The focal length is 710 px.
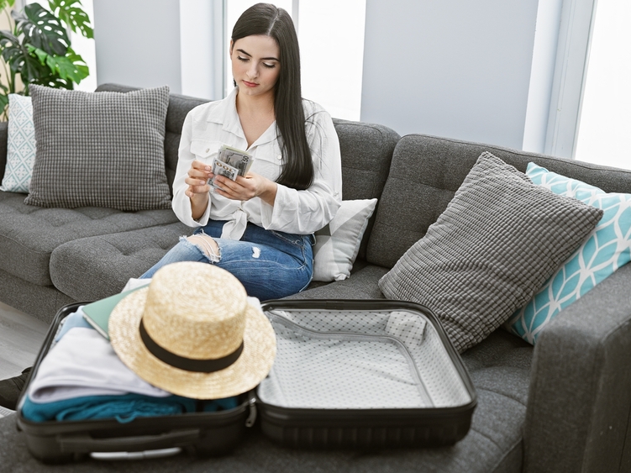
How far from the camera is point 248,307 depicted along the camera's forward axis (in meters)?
1.40

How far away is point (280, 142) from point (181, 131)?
930mm

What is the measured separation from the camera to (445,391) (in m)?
1.34

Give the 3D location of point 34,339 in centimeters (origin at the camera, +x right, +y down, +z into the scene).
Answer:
(-106, 39, 264)

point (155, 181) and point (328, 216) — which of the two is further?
point (155, 181)

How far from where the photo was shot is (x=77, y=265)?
2.20m

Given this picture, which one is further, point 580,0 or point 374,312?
point 580,0

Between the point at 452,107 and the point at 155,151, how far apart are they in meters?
1.14

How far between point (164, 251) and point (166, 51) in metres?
1.48

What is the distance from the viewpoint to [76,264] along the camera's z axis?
221 centimetres

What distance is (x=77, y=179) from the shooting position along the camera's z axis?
105 inches

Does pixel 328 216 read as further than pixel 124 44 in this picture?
No

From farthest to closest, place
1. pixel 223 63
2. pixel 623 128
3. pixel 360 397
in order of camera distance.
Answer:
pixel 223 63
pixel 623 128
pixel 360 397

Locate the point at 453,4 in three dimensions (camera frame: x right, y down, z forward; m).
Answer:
(0.47, -0.80, 2.44)

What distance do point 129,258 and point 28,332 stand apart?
2.62 feet

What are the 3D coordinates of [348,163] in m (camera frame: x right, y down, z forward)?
(0.11, -0.24, 2.33)

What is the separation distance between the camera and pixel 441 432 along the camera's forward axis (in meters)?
1.24

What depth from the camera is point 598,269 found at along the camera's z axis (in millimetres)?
1625

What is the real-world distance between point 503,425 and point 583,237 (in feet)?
1.71

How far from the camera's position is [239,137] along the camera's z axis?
6.93 ft

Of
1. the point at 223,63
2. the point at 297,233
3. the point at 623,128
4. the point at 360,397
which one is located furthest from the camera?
the point at 223,63

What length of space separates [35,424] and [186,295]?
0.32 meters

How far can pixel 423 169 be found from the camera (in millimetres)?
2174
